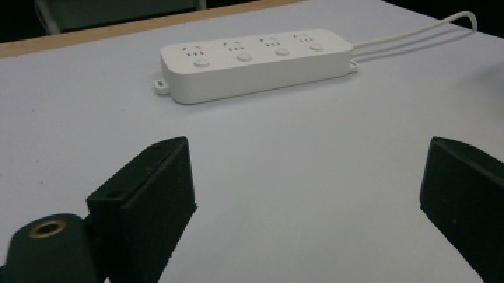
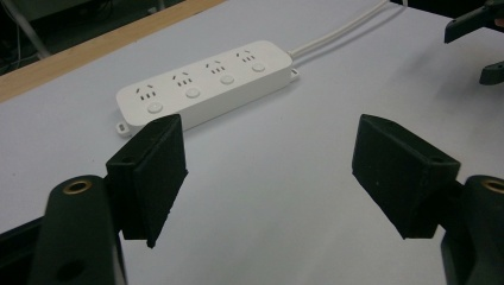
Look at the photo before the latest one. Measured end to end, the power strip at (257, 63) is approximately 200 millimeters.
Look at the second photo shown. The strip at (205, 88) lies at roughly 282 millimeters from the camera.
